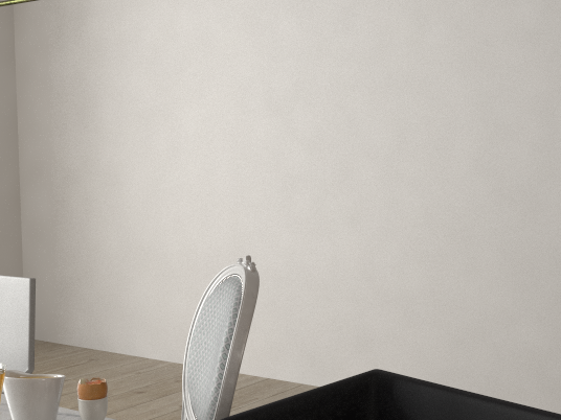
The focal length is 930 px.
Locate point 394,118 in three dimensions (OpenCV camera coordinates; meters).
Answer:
(0.47, -0.38, 3.83)

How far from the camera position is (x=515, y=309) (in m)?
3.56

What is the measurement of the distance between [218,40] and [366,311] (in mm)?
1457

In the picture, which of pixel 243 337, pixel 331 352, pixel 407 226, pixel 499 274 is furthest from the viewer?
pixel 331 352

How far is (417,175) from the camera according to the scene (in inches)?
149

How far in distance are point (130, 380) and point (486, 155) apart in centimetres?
194

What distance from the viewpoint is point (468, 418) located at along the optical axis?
5.74ft

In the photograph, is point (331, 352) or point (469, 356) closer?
point (469, 356)

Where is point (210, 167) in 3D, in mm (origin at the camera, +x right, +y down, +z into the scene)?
(-332, -202, 4440)

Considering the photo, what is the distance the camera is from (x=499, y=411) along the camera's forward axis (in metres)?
1.69

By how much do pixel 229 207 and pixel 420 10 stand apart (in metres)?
1.31

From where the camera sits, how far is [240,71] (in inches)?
169

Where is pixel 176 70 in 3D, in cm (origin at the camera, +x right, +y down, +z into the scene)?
(-51, -68, 453)

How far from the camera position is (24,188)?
17.3ft

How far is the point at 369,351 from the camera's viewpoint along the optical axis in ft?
13.0

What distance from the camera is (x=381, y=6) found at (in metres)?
3.83

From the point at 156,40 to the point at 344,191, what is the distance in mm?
1321

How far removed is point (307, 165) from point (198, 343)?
6.91ft

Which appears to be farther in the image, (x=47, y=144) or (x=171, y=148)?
(x=47, y=144)

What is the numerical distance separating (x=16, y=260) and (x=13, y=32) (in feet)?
4.22

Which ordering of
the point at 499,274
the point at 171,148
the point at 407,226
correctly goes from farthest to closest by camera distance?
the point at 171,148, the point at 407,226, the point at 499,274

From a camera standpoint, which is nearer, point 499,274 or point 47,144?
point 499,274

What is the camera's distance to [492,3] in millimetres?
3536
